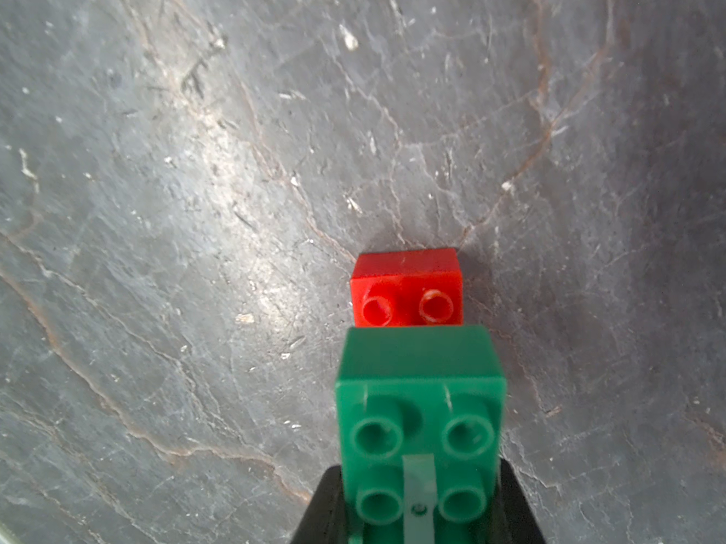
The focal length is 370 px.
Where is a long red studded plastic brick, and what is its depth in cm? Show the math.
Pixel: (406, 284)
Endpoints: (350, 290), (462, 285)
Size in pixels = √((462 - 350)² + (290 - 285)²) = 112 px
Real size ≈ 3.2 cm
Distance = focal length · real size / size in pixels = 370 · 3.2 / 112 = 10.6 cm
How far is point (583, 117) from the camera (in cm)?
9.9
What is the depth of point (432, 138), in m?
0.10
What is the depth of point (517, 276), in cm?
11.7
